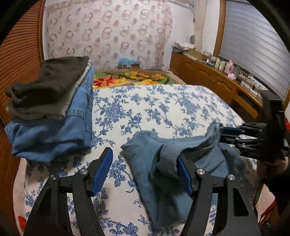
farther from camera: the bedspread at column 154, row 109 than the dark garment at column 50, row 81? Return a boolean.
true
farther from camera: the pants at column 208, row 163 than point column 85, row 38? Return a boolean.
false
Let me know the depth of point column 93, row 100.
29.7 cm
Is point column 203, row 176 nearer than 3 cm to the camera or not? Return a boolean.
false
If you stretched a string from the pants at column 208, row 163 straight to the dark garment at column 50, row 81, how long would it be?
28.0 cm
